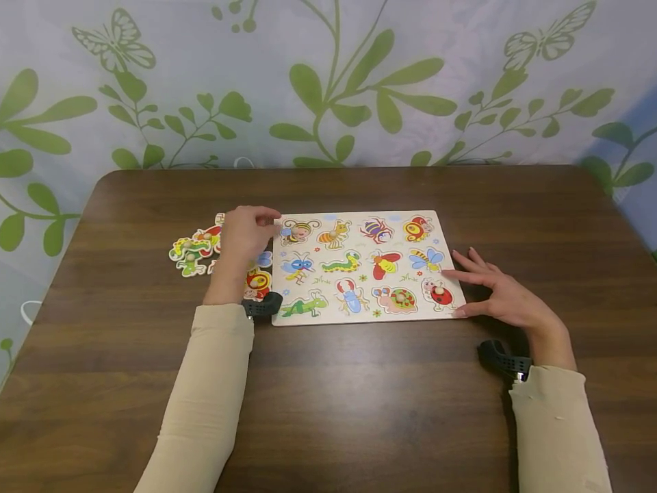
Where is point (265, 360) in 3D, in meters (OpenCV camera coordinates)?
(-0.088, 0.174, 0.439)

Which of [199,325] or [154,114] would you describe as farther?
[154,114]

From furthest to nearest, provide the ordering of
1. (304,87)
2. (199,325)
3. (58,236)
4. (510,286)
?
(58,236) > (304,87) > (510,286) > (199,325)

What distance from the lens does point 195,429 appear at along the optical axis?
33.5 centimetres

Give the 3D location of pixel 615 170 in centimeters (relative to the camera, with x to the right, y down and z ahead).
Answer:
(56.7, -16.6, 65.6)

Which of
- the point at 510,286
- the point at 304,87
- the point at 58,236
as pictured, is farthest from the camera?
the point at 58,236

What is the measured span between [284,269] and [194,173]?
1.055ft

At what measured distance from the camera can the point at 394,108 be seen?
548 mm

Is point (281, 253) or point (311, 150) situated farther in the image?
point (311, 150)

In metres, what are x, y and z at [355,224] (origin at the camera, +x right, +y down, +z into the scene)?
(0.047, -0.043, 0.577)

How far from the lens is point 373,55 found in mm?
468

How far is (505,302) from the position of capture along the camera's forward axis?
44.1 centimetres

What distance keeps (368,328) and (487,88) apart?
46.8 centimetres

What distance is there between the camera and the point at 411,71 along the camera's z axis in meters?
0.487

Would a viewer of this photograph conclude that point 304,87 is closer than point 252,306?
No

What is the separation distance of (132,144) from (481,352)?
741 millimetres

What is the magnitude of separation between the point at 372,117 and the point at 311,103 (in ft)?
0.376

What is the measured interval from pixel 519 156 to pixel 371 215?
14.23 inches

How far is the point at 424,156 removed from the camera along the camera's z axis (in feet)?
2.159

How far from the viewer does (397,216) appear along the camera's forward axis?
596mm

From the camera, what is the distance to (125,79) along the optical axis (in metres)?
0.494

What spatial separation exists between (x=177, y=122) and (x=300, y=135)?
217 mm

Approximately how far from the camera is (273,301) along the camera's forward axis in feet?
1.478
